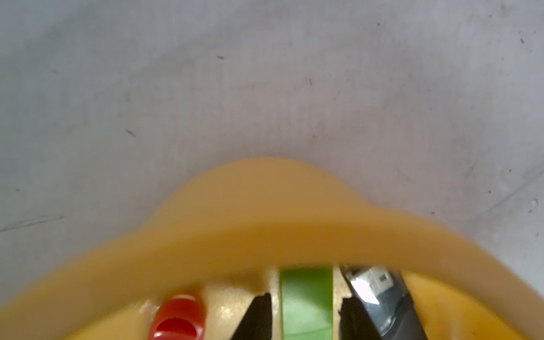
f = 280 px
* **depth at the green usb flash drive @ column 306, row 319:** 98 mm.
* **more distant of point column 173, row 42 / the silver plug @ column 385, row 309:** The silver plug @ column 385, row 309.
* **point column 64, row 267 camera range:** 104 mm.
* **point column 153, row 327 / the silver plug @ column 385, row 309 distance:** 81 mm.
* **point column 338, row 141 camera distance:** 94 mm.
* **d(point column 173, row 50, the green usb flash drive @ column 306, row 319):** 90 mm.
